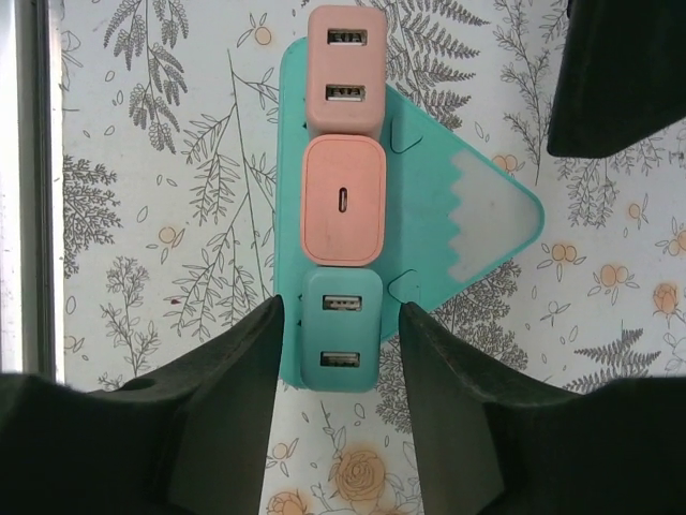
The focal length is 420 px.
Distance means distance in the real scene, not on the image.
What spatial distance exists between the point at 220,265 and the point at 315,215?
8.5 cm

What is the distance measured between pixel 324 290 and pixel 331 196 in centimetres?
3.0

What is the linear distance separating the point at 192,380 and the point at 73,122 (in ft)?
0.546

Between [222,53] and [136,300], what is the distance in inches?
4.89

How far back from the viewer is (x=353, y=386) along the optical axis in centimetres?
13.3

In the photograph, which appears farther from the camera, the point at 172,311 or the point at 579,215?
the point at 579,215

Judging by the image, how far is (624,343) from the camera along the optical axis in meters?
0.251

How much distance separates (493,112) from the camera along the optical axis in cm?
23.2

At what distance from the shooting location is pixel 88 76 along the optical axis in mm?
189

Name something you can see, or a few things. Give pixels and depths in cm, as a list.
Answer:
- teal two-port plug [341, 327]: 13.3 cm
- teal triangular socket [482, 215]: 18.4 cm

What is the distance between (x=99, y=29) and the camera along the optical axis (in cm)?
19.0

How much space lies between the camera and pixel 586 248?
245 mm

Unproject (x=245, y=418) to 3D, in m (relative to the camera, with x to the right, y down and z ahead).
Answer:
(-0.022, 0.037, 0.095)

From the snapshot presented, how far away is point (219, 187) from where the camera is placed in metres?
0.201

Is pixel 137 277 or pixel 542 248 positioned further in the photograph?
pixel 542 248

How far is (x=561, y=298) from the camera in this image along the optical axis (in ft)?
0.793

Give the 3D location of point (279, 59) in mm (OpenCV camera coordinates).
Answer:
(-33, -97, 207)

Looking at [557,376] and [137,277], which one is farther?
[557,376]
